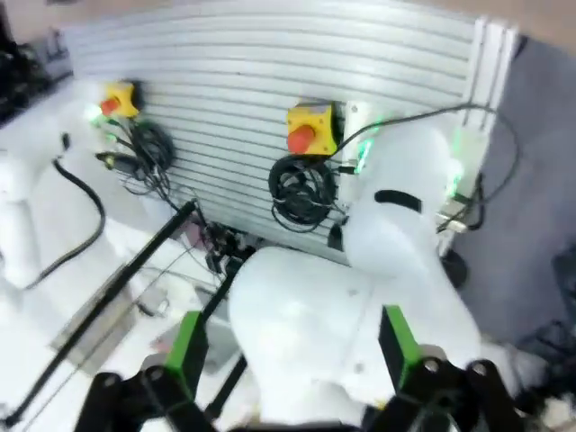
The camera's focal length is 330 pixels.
(1) Report the depth value at the ribbed grey panel at (270, 64). (Unit: inches) Leave out the unit.
Solution: 21.0
(2) Is distance camera to the point at (171, 90) smaller than 20 inches? Reply YES or NO.
Solution: NO.
(3) I want to know how far the point at (535, 297) is from the camera. (Unit: inches) Leave out the unit.
Solution: 57.7
(4) What's the depth of the point at (415, 238) in this frame in inches? Leave out the unit.
Solution: 13.0
(5) In terms of distance from the camera, does the point at (299, 220) exceed the point at (163, 396)? Reply YES or NO.
Solution: YES.
(6) Farther one, the point at (558, 317) or the point at (58, 138)?
Solution: point at (558, 317)
